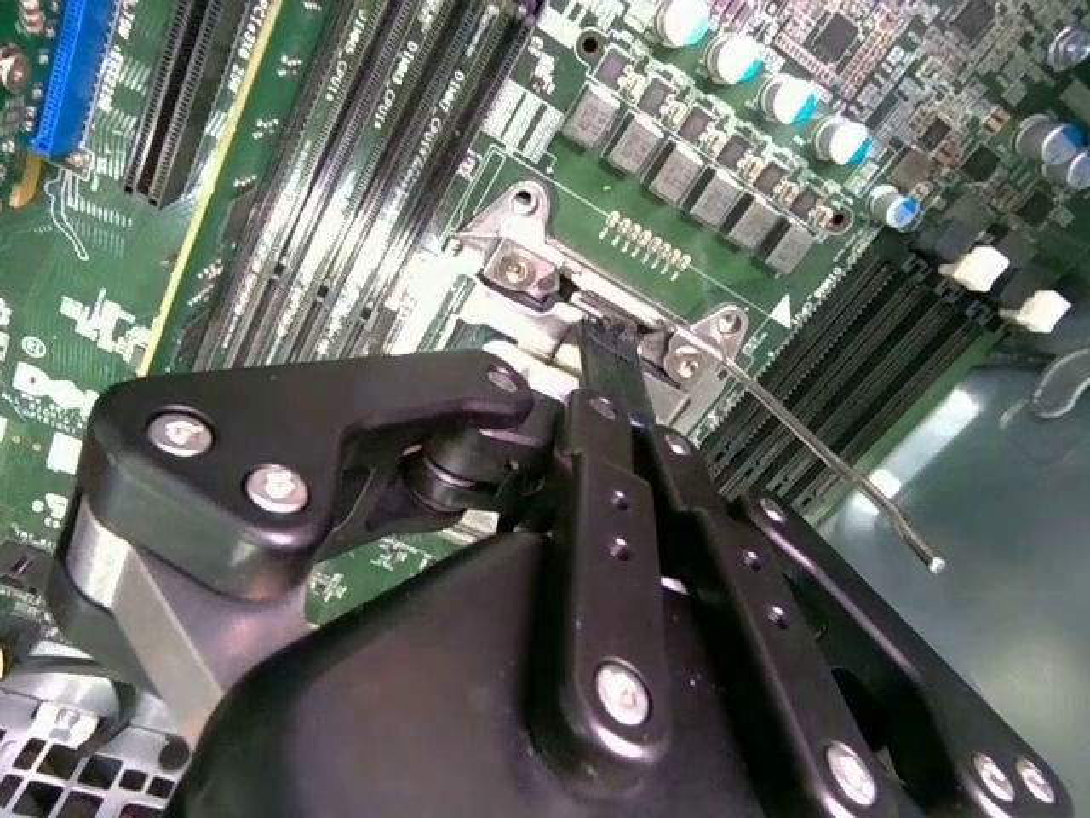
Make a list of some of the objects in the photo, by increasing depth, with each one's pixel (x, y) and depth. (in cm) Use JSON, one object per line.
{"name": "green motherboard", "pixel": [222, 183], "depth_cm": 11.2}
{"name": "blue connector slot", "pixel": [86, 26], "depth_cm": 11.8}
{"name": "black RAM slot", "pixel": [189, 70], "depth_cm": 12.1}
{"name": "silver capacitor", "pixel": [1043, 140], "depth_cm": 13.5}
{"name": "white plastic connector", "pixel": [981, 266], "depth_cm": 13.6}
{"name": "silver capacitor", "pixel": [896, 210], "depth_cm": 13.9}
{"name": "white plastic connector", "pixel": [1041, 312], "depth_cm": 14.2}
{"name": "black RAM slot", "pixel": [881, 341], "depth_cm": 16.1}
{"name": "metal grille", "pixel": [43, 771], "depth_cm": 23.3}

